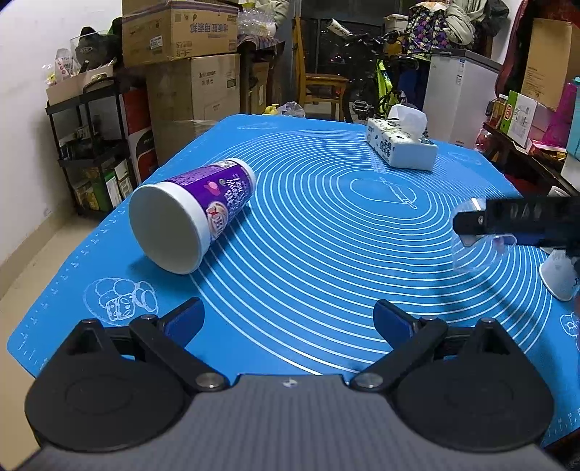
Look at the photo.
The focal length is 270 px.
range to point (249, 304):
19.9 cm
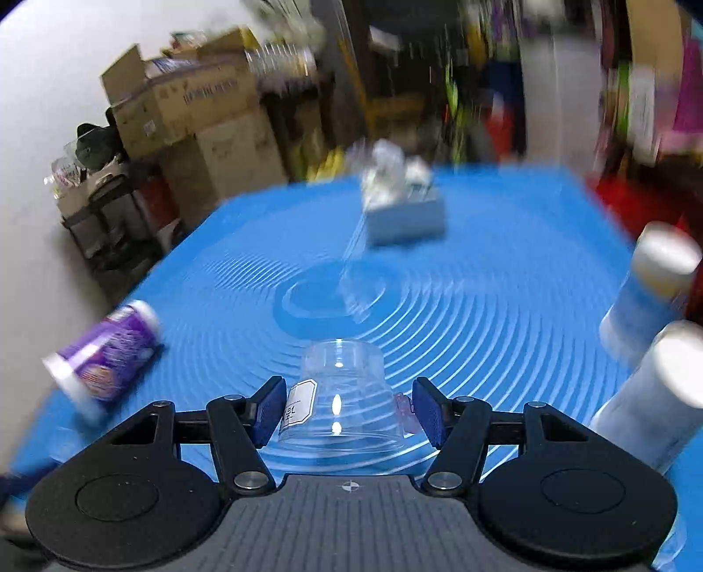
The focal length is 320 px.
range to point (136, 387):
26.4 cm
